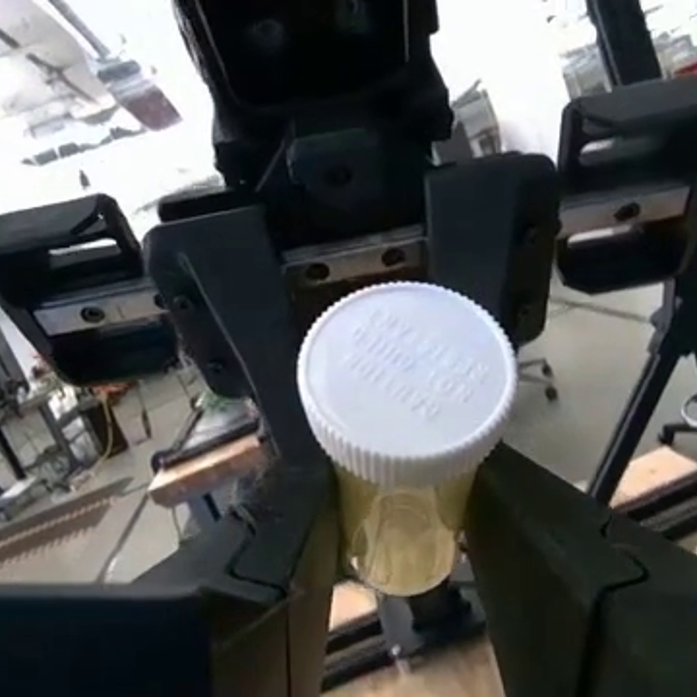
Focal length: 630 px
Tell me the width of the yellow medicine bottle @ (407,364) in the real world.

2.3 cm.

